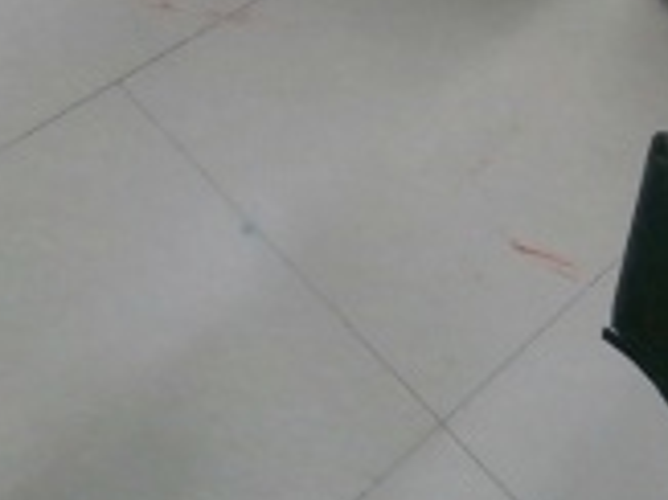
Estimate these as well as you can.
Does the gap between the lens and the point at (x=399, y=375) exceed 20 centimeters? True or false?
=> False.
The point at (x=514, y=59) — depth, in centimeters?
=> Along the camera's viewing axis, the point at (x=514, y=59) is 20.5 centimeters out.
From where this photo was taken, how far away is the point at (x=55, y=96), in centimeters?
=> The estimated depth of the point at (x=55, y=96) from the camera is 17.4 centimeters.
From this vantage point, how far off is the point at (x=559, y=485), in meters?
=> Measured from the camera, the point at (x=559, y=485) is 0.158 meters away.
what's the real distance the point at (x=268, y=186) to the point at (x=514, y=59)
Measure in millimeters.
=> The real-world distance between the point at (x=268, y=186) and the point at (x=514, y=59) is approximately 67 millimeters.
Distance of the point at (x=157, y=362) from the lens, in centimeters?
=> The camera sees the point at (x=157, y=362) at a depth of 15.2 centimeters.
